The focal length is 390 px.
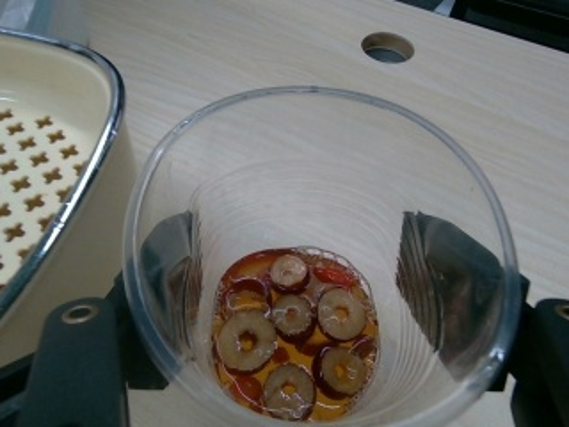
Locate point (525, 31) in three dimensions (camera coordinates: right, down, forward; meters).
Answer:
(0.542, -0.411, 0.893)

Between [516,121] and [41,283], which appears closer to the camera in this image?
[41,283]

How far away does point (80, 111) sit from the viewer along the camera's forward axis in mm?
151

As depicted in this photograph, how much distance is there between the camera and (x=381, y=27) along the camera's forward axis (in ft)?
1.26

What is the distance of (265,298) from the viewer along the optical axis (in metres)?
0.10

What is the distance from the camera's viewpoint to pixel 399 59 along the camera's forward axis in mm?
368

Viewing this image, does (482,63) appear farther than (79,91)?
Yes

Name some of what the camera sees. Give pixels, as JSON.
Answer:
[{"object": "clear plastic cup", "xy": [317, 267]}]

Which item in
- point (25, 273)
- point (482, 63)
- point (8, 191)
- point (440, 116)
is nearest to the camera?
point (25, 273)

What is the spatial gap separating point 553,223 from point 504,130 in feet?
0.28

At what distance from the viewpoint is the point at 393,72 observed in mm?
346

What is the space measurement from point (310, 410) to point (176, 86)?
29.7cm

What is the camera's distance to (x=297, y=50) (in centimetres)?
35.7

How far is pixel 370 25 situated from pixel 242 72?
0.14 m

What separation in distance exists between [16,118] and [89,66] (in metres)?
0.05

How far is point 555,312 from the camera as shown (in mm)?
65

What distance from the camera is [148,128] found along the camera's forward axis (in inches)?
11.57

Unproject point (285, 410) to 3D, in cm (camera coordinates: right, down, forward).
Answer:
(0.0, 4.3, 8.5)
